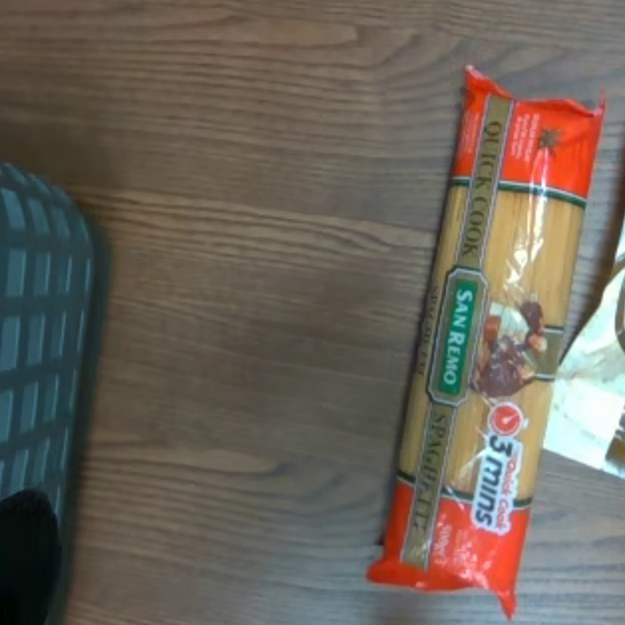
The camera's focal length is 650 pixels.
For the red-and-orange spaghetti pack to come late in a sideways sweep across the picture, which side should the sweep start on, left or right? left
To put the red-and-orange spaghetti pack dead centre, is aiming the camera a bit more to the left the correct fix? no
